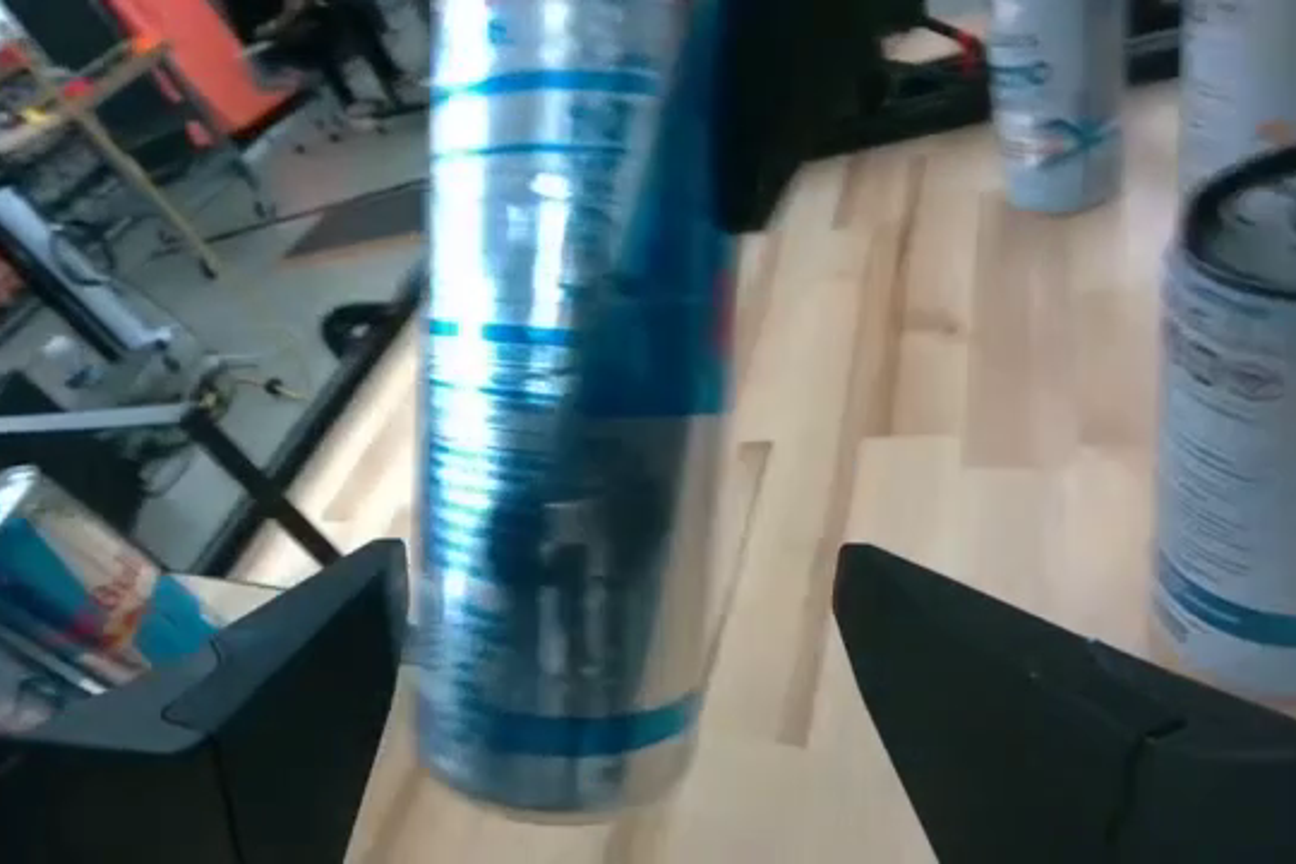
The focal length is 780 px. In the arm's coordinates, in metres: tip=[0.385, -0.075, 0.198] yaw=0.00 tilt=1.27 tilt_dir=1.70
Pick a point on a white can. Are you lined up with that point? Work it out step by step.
White can: pixel (1246, 61)
Going straight down, the gripper lands at: (651, 625)
Offset right in the picture ≈ 0.217 m
Offset up in the picture ≈ 0.217 m
Picture right, in the arm's axes = (cos(yaw), sin(yaw)) = (cos(0.00), sin(0.00)) = (1.000, 0.000)
Picture up, in the arm's axes = (-sin(yaw), cos(yaw)) = (0.000, 1.000)
Move = offset right · picture right + offset up · picture up = 0.217 · (1.000, 0.000) + 0.217 · (0.000, 1.000) = (0.217, 0.217) m
New position = tip + move = (0.385, -0.075) + (0.217, 0.217) = (0.602, 0.142) m
Length of the move = √(0.217² + 0.217²) = 0.307 m
Lined up (within 0.02 m)? 0.307 ≥ 0.02, so no
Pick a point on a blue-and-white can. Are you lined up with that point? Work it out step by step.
Blue-and-white can: pixel (1054, 37)
Going straight down, the gripper lands at: (651, 625)
Offset right in the picture ≈ 0.206 m
Offset up in the picture ≈ 0.322 m
Picture right, in the arm's axes = (cos(yaw), sin(yaw)) = (cos(0.00), sin(0.00)) = (1.000, 0.000)
Picture up, in the arm's axes = (-sin(yaw), cos(yaw)) = (0.000, 1.000)
Move = offset right · picture right + offset up · picture up = 0.206 · (1.000, 0.000) + 0.322 · (0.000, 1.000) = (0.206, 0.322) m
New position = tip + move = (0.385, -0.075) + (0.206, 0.322) = (0.591, 0.247) m
Length of the move = √(0.206² + 0.322²) = 0.382 m
Lined up (within 0.02 m)? 0.382 ≥ 0.02, so no
